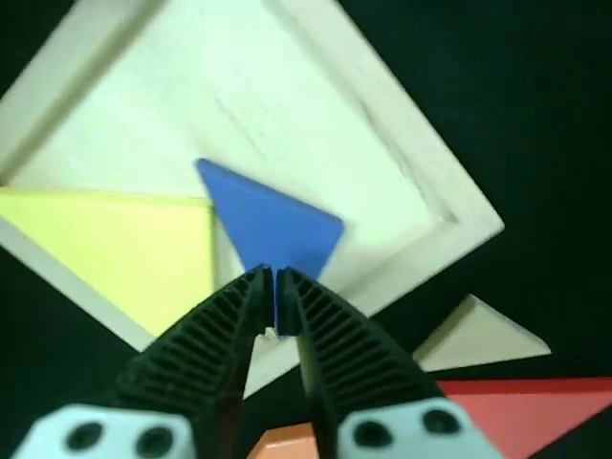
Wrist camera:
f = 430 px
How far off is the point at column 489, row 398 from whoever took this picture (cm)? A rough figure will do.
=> 16
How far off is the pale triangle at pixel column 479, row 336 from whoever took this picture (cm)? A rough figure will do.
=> 15
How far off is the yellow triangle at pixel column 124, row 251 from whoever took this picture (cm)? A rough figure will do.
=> 14
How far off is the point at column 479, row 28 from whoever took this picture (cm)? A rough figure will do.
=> 12
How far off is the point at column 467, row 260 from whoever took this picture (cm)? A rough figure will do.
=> 14
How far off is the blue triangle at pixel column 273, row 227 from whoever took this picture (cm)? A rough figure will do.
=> 13
